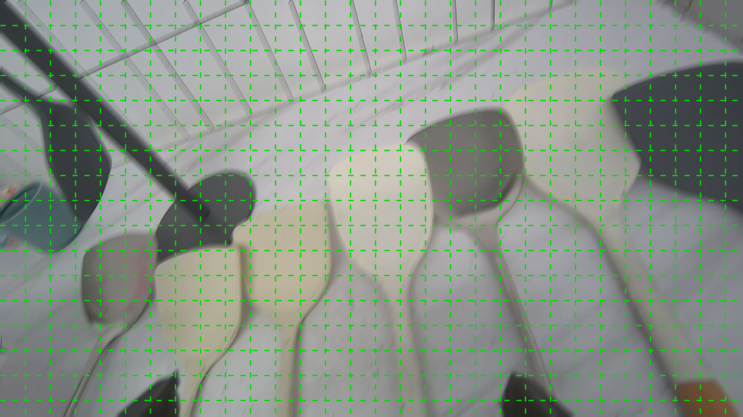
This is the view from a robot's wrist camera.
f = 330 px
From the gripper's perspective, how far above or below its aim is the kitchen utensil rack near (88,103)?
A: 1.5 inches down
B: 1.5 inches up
B
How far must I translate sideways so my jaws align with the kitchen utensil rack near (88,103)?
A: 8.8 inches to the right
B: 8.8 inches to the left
B
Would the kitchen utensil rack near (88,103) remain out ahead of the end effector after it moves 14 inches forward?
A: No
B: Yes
A
